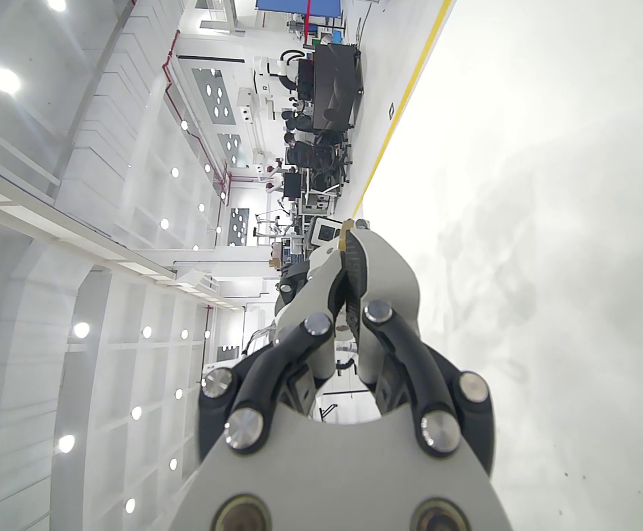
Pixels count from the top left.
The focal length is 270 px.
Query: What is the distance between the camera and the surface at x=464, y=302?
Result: 0.297 metres.
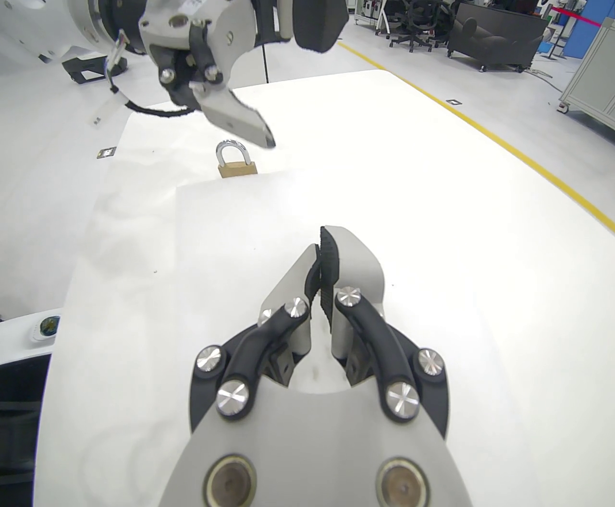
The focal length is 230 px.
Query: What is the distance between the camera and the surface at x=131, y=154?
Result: 0.369 metres.
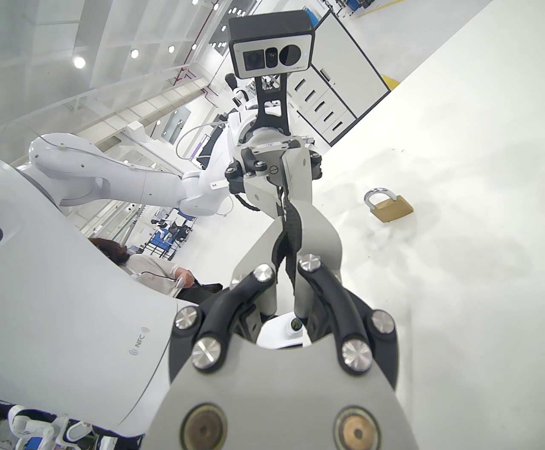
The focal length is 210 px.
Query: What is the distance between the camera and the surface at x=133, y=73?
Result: 4.153 metres.
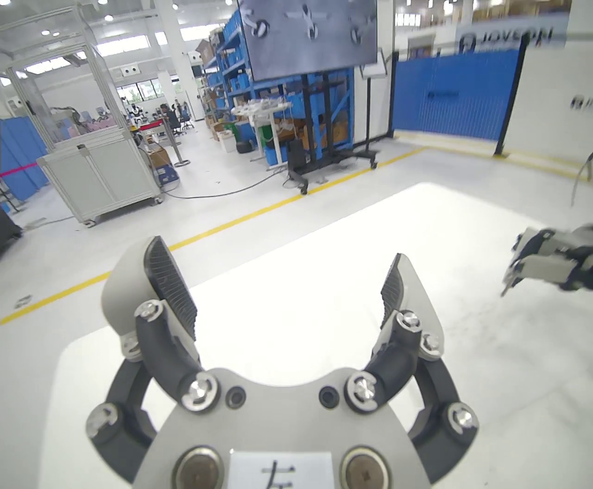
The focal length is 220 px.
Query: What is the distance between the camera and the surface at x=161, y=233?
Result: 2.070 metres.
